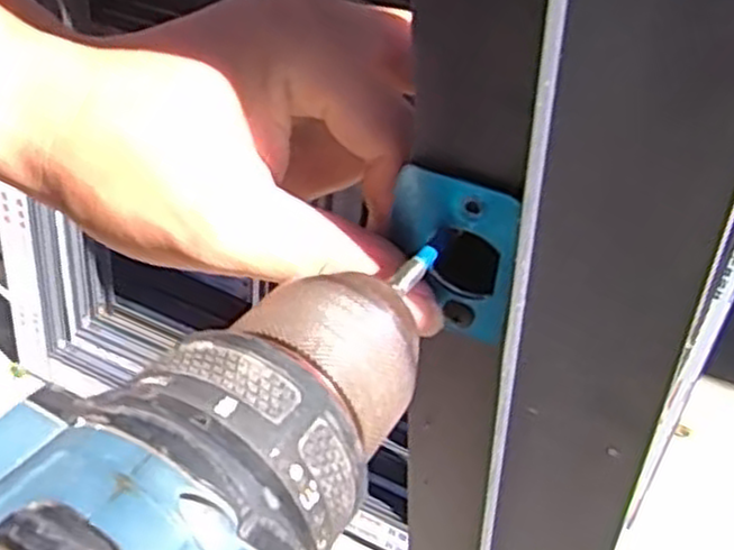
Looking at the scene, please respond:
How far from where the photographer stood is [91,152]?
0.717 ft

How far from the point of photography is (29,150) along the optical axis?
228mm

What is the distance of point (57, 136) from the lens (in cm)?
22.3

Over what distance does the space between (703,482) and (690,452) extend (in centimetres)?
5.1

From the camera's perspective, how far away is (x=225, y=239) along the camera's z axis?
21.6 cm

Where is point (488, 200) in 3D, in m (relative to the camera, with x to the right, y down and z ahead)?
(0.031, -0.019, 0.212)

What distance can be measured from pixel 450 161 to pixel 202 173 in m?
0.063

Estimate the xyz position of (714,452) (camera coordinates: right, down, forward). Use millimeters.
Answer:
(554, 284, 1344)

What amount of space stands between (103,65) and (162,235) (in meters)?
0.050

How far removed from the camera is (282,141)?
8.96 inches

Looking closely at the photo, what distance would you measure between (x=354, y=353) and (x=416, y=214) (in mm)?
75

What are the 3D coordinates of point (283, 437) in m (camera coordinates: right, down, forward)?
(-0.013, 0.026, 0.136)

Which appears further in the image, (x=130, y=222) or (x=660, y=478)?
(x=660, y=478)

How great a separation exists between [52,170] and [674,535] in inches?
49.74

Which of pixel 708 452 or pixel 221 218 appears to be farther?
pixel 708 452

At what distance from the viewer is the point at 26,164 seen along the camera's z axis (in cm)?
23.1

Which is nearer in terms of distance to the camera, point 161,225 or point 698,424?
point 161,225

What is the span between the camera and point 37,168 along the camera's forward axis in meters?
0.229

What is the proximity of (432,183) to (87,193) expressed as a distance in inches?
3.61

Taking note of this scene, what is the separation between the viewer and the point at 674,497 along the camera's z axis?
1.320 meters

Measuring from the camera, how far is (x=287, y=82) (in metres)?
0.218
